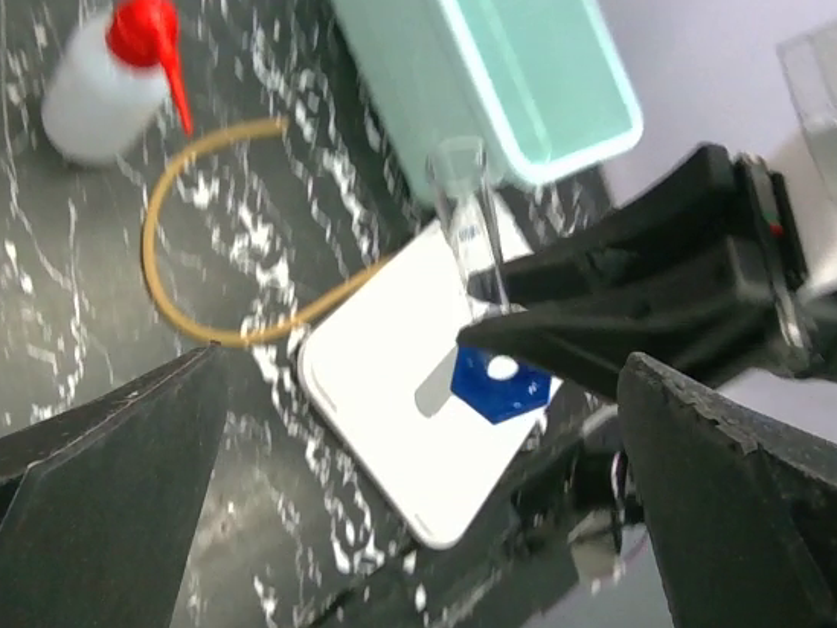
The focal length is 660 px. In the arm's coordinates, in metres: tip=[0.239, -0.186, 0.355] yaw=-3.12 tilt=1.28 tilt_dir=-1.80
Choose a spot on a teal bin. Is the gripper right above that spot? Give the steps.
Teal bin: pixel (447, 76)
Going straight down, the gripper lands at: (62, 441)
Offset right in the picture ≈ 0.211 m
Offset up in the picture ≈ 0.291 m
Picture right, in the arm's axes = (cos(yaw), sin(yaw)) = (cos(-3.12), sin(-3.12)) = (-1.000, -0.022)
Picture up, in the arm's axes = (-sin(yaw), cos(yaw)) = (0.022, -1.000)
Move = offset right · picture right + offset up · picture up = 0.211 · (-1.000, -0.022) + 0.291 · (0.022, -1.000) = (-0.205, -0.296) m
Target = tip + move = (0.239, -0.186) + (-0.205, -0.296) = (0.034, -0.482) m
Length of the move = √((-0.205)² + (-0.296)²) = 0.360 m
Lined up (within 0.02 m)? 0.360 ≥ 0.02, so no
